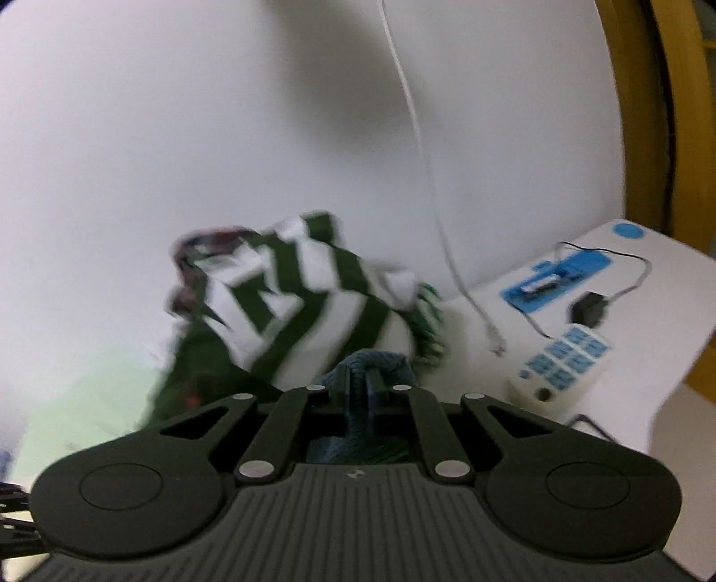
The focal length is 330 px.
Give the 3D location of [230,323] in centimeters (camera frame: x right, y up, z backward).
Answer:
(-13.1, -3.3, -32.1)

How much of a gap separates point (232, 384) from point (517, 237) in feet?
2.017

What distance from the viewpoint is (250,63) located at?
38.9 centimetres

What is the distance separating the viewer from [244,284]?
13.08 inches

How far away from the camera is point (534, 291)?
56.6cm

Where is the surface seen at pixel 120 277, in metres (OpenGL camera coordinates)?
(-0.396, 0.023, -0.451)

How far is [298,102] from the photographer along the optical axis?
0.438 meters

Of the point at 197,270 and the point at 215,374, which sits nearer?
the point at 215,374

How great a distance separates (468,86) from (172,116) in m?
0.498

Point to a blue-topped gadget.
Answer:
(555, 277)

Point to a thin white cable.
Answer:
(429,188)

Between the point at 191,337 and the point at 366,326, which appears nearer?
the point at 366,326

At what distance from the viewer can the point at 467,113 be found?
1.697ft

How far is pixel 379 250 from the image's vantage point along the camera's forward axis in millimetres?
566

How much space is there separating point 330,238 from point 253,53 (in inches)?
12.79

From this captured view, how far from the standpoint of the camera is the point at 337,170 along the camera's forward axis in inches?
19.56

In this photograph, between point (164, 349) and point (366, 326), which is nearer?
point (366, 326)

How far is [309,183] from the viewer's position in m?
0.492

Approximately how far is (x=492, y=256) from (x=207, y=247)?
0.529 meters
